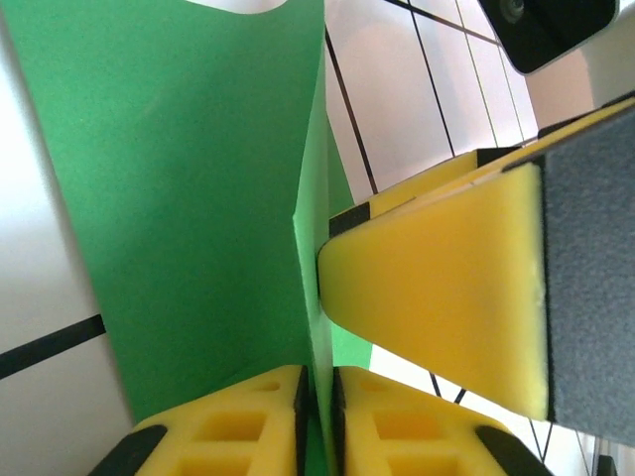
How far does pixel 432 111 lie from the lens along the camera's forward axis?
8.86 inches

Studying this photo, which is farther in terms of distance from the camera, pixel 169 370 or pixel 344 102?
pixel 344 102

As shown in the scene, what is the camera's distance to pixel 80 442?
0.235ft

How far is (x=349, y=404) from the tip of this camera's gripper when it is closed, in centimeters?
2.3

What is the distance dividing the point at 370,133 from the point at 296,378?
118 mm

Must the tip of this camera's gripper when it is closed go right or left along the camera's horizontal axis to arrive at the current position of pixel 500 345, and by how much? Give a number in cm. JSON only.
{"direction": "right", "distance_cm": 2.4}

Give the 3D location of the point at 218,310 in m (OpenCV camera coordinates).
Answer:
(-0.024, 0.017, 0.096)

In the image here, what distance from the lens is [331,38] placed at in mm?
160

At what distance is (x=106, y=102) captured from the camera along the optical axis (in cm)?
8.6

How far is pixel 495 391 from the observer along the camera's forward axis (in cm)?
5.5

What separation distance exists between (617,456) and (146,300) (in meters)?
0.564

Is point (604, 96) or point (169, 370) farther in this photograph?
point (604, 96)

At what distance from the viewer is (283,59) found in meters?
0.133

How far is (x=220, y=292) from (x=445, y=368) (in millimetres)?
58

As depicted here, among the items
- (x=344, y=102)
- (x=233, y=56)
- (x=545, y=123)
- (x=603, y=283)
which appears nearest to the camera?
(x=603, y=283)

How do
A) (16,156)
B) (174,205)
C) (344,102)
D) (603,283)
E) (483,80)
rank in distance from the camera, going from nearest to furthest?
(603,283) → (16,156) → (174,205) → (344,102) → (483,80)

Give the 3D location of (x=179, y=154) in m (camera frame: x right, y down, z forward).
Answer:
(-0.034, -0.021, 0.097)

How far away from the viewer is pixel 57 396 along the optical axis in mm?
70

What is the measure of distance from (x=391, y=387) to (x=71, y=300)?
0.213ft

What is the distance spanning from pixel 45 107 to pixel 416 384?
0.499ft

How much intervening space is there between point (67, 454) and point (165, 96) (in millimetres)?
80

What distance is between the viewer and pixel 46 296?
72mm

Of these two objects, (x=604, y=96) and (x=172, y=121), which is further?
(x=604, y=96)

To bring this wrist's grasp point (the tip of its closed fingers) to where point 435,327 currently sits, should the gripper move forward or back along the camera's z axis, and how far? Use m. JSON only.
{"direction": "back", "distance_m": 0.033}

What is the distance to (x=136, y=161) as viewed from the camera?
8.9 cm

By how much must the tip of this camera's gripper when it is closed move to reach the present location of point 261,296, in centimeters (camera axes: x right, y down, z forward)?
(-1.6, -1.9, 1.3)

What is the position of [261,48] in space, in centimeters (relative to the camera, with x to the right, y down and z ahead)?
(-1.8, -6.2, 12.6)
